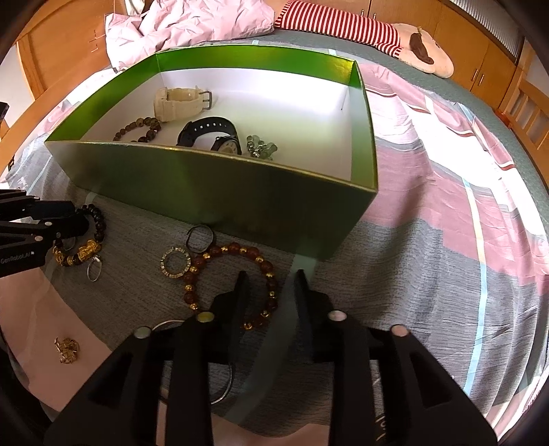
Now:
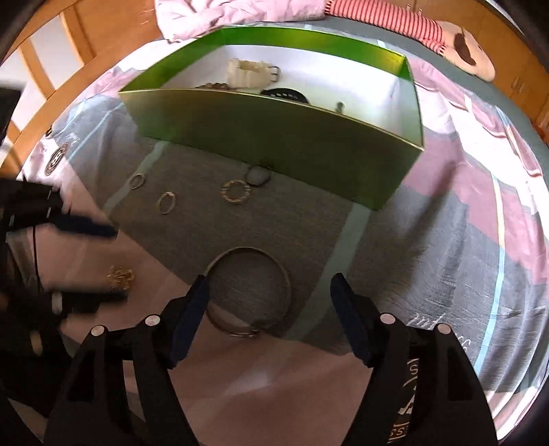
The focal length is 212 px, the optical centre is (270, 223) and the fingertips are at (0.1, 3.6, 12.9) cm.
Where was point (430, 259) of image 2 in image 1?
[398, 308]
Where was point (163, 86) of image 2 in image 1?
[93, 127]
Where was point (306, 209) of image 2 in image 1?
[251, 276]
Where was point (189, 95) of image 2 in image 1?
[106, 149]
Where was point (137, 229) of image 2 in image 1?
[75, 299]
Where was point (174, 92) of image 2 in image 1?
[89, 146]
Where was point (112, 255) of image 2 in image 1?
[56, 326]
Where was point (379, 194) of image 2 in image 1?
[328, 243]
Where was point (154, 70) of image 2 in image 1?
[83, 109]
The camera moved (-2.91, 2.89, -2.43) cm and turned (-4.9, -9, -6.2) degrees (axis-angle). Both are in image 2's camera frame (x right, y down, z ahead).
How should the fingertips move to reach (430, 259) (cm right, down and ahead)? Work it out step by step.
Match in image 1: (398, 308)
Lens distortion: too large to triangulate
Depth by eye ≈ 12.6 cm
Right of the camera ≈ 12.2 cm
Down from the camera ≈ 2.7 cm
Offset = (right, down, depth) − fingertips = (12.2, 2.7, 12.6) − (0.1, 3.6, 12.9) = (12.1, -0.9, -0.3) cm
If I closed now, would that point be between the fingertips? no
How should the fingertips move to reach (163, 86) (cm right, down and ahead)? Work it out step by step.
Match in image 1: (93, 127)
Lens distortion: too large to triangulate
Depth by eye ≈ 20.2 cm
Right of the camera ≈ -13.6 cm
Down from the camera ≈ -17.4 cm
Offset = (right, down, depth) − fingertips = (-13.6, -17.4, 20.2) − (0.1, 3.6, 12.9) = (-13.7, -21.0, 7.3) cm
If I closed now, would that point be between the fingertips? no
